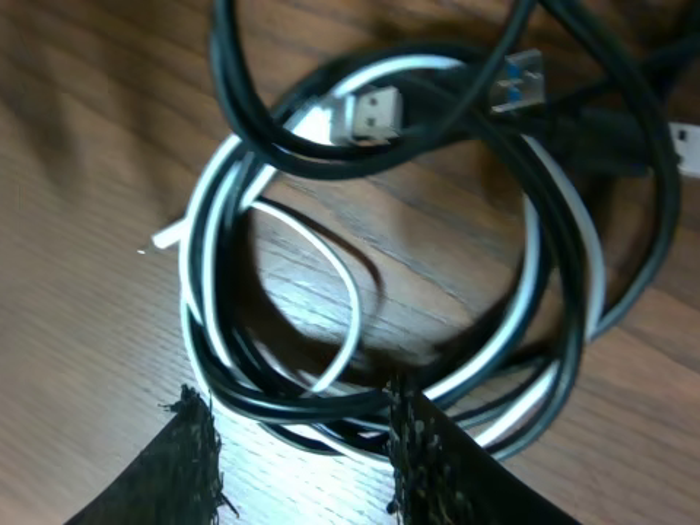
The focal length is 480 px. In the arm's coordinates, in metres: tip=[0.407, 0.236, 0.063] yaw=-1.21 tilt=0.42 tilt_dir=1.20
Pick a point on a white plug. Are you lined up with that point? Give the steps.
White plug: at (694, 137)
Where the gripper would land: (353, 336)
Offset right in the picture ≈ 0.087 m
Offset up in the picture ≈ 0.062 m
Picture right, in the arm's axes = (cos(yaw), sin(yaw)) = (cos(-1.21), sin(-1.21)) = (0.353, -0.936)
Picture up, in the arm's axes = (-sin(yaw), cos(yaw)) = (0.936, 0.353)
Move = offset right × picture right + offset up × picture up = 0.087 × (0.353, -0.936) + 0.062 × (0.936, 0.353) = (0.089, -0.060) m
Target = tip + move = (0.407, 0.236) + (0.089, -0.060) = (0.496, 0.176) m
Distance to move = √(0.089² + (-0.060)²) = 0.107 m
Lined up (within 0.02 m)? 0.107 ≥ 0.02, so no
